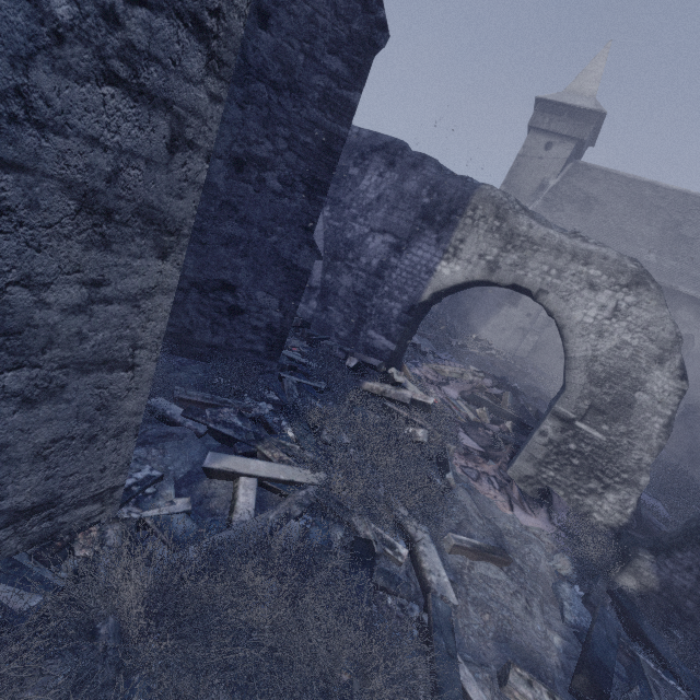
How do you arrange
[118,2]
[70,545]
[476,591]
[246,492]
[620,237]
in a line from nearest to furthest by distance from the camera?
[118,2] → [70,545] → [246,492] → [476,591] → [620,237]

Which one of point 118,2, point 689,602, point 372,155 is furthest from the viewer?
point 372,155

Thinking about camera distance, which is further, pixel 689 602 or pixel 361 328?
pixel 361 328

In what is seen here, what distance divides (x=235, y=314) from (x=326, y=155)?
2.58 meters

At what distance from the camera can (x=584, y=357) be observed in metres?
5.34

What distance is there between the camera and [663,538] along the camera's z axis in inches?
179

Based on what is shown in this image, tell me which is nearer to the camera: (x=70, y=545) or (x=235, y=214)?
(x=70, y=545)

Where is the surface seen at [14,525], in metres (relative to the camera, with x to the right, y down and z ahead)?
(-1.87, 0.98, 1.95)

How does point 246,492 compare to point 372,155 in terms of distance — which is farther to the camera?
point 372,155

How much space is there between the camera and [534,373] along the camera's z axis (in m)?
16.9

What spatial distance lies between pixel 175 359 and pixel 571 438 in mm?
6161

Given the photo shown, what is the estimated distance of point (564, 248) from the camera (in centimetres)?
548

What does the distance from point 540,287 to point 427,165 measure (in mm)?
3134

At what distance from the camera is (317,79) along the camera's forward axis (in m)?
4.34

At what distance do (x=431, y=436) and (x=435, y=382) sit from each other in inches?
157

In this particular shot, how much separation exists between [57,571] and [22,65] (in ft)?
8.42

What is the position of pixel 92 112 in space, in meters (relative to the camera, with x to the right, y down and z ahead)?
(-0.98, -0.91, 1.33)

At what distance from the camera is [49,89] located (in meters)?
1.21

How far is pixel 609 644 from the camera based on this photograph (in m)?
3.37

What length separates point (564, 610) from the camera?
3.77 meters

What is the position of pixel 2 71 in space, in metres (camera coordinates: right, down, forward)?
(-1.10, -0.88, 1.11)

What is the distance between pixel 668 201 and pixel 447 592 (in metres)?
28.2

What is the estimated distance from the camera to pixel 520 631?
10.9 ft
